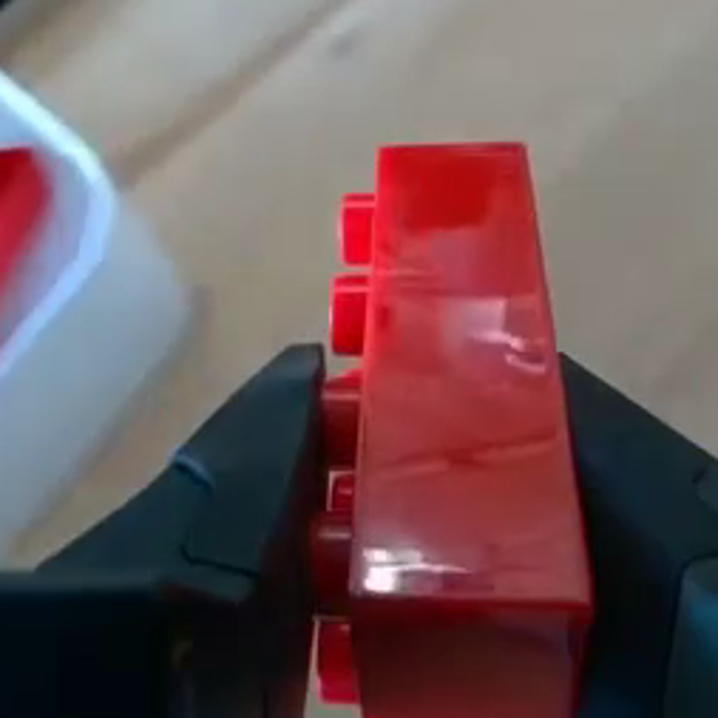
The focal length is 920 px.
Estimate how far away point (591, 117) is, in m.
0.273
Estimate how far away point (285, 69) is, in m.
0.302
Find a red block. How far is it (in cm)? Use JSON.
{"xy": [472, 591], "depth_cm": 7.2}
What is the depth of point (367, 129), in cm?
28.9
